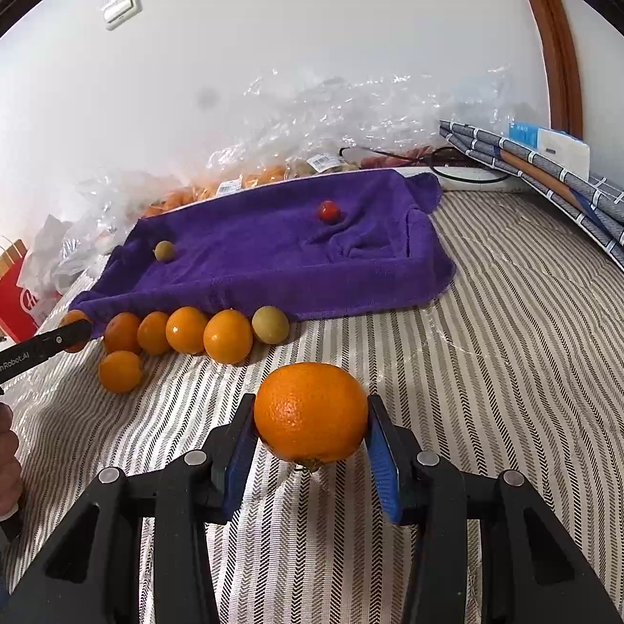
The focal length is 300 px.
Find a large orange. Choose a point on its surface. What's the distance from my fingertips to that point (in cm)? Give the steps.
Where the fingertips would meet: at (313, 407), depth ≈ 12.9 cm
Large orange: at (309, 406), depth ≈ 9.6 cm
Forward = object depth - fingertip depth = 9.6 - 12.9 = -3.3 cm
Right of the fingertips ≈ -0.2 cm
Down from the fingertips ≈ -1.0 cm
Straight-line distance = sqrt(forward^2 + right^2 + down^2) = sqrt((-3.3)^2 + (-0.2)^2 + (-1.0)^2) = 3.5 cm
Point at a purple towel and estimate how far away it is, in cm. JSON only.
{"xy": [256, 247], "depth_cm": 28.8}
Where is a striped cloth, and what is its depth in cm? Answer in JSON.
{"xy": [539, 367], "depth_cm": 13.3}
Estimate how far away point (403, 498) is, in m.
0.065
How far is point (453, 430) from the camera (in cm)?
12.5
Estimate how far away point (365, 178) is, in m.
0.305
